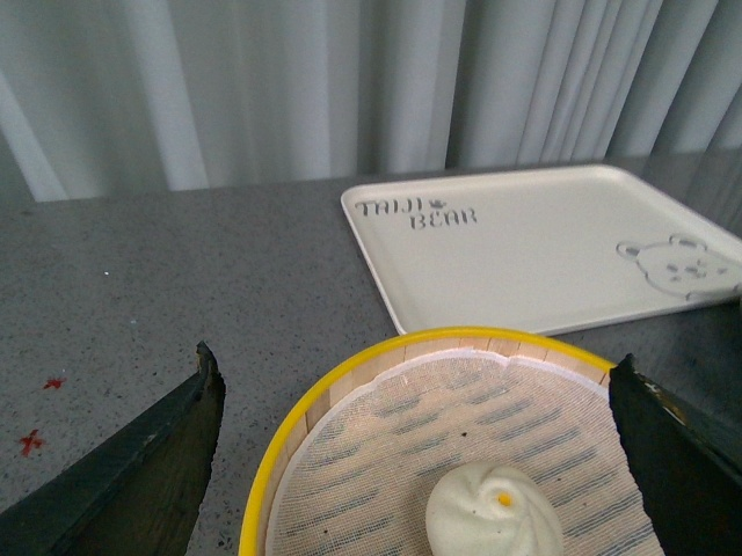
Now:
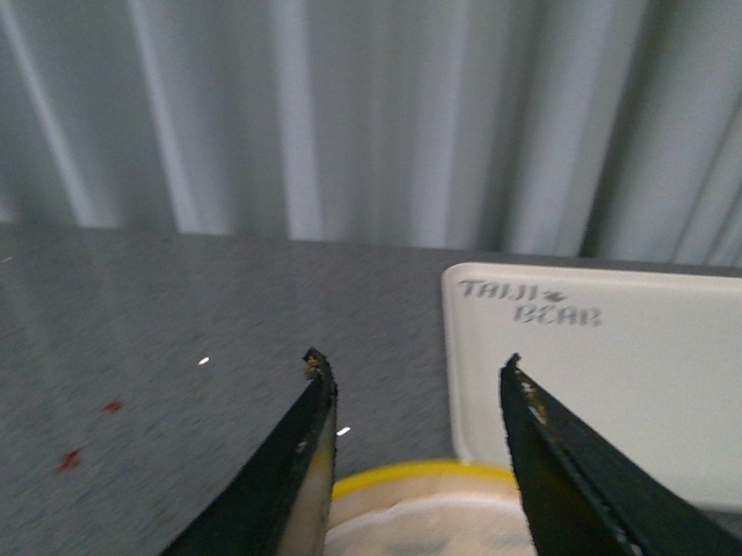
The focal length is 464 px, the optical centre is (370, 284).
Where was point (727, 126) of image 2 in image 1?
[546, 42]
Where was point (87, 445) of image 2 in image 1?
[47, 420]
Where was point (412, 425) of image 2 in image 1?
[356, 327]
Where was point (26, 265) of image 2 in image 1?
out of view
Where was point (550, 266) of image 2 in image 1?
[426, 180]
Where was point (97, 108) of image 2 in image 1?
out of view
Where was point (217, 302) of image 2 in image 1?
[121, 264]
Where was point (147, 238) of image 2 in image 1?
[1, 213]
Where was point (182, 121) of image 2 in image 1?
[17, 70]
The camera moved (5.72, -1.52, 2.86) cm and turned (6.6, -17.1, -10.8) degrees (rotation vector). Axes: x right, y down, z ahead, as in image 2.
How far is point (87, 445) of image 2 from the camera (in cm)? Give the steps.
Same point in image 1: (47, 420)
Lens distortion: small
Without the rotation = (47, 420) rotated by (-6.6, 17.1, 10.8) degrees = (194, 411)
Parallax in x = 194 - 87 = 107 px
Pixels from centre = 194 - 370 = -176 px
Depth = (focal length * move right - pixels from centre * move ahead) / parallax = (464 * 5.72 - (-176) * 2.86) / 107 = (2654.08 - (-503.36)) / 107 = 3157.44 / 107 = 29.5 cm
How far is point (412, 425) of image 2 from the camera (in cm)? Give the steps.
Same point in image 1: (356, 327)
Lens distortion: small
Without the rotation = (356, 327) rotated by (-6.6, 17.1, 10.8) degrees = (484, 394)
Parallax in x = 484 - 412 = 72 px
Pixels from centre = 484 - 370 = 114 px
Depth = (focal length * move right - pixels from centre * move ahead) / parallax = (464 * 5.72 - 114 * 2.86) / 72 = (2654.08 - 326.04) / 72 = 2328.04 / 72 = 32.3 cm
